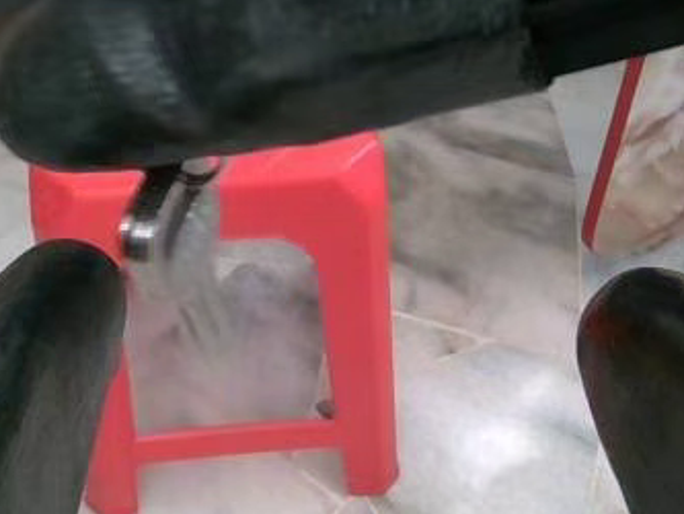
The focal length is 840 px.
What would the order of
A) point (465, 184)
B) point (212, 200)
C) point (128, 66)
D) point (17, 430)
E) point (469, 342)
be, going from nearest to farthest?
point (17, 430) → point (128, 66) → point (212, 200) → point (469, 342) → point (465, 184)

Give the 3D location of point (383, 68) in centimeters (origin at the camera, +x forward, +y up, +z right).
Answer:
(8.1, 1.8, 0.4)

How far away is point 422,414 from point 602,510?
22.3 centimetres

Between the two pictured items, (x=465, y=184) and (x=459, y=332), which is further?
(x=465, y=184)

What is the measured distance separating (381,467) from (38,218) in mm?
453

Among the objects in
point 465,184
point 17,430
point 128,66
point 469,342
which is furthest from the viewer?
point 465,184

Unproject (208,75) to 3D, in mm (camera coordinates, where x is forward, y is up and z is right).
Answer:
(87, 19, -14)

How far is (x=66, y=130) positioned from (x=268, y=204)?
1.738 ft

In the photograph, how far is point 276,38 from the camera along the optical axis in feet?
0.270

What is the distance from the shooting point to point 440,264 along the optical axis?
1.153 m

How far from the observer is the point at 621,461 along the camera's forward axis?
0.097 m

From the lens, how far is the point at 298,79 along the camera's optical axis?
0.084m

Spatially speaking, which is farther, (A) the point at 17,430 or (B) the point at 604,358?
(B) the point at 604,358

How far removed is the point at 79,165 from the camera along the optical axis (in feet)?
0.310

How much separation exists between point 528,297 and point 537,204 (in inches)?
7.23

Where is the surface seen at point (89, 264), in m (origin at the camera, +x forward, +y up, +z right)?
(0.098, -0.001, -0.030)

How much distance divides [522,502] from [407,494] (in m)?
0.126

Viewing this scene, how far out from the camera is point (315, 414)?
38.60 inches

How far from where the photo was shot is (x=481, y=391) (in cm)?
101.4

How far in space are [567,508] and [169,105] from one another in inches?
35.98

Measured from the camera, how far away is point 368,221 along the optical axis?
64.7 centimetres

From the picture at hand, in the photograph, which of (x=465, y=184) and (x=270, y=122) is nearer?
(x=270, y=122)

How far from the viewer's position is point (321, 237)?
2.135ft
